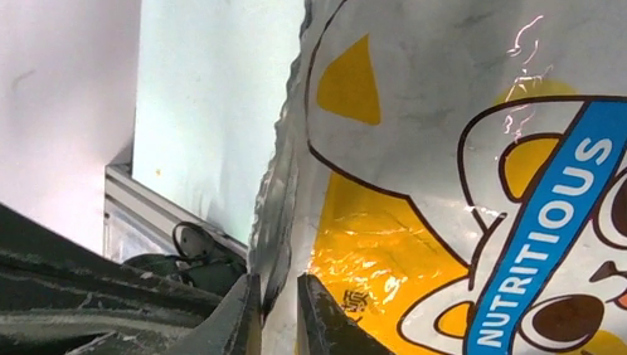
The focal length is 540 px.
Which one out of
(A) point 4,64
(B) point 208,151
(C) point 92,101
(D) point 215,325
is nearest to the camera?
(D) point 215,325

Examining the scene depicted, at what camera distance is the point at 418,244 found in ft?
0.509

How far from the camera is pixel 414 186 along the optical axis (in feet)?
0.490

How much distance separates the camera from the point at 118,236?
74.5 cm

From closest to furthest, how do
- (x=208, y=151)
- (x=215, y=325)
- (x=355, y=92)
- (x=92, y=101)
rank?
(x=215, y=325), (x=355, y=92), (x=208, y=151), (x=92, y=101)

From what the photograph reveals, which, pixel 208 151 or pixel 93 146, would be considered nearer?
pixel 208 151

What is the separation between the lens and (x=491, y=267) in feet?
0.517

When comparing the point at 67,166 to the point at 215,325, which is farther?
the point at 67,166

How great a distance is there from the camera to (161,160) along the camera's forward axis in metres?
0.658

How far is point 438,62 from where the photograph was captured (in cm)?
13.8

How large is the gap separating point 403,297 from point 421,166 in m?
0.041

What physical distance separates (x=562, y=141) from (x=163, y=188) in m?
0.576

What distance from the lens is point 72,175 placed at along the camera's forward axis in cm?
73.0

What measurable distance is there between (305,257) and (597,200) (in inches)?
3.18

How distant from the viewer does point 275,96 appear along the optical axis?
0.514m

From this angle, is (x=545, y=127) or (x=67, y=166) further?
(x=67, y=166)

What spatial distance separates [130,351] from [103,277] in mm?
25

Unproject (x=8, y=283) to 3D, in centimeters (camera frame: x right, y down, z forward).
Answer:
(-7.7, 2.6, 12.9)

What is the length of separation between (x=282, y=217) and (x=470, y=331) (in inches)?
3.09

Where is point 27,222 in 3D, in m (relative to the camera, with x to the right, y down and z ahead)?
(-0.078, 0.012, 0.142)

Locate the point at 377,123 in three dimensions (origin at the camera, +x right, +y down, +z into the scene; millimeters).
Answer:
(16, -13, 142)

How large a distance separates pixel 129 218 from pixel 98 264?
609 millimetres

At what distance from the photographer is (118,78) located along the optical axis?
73.4 centimetres
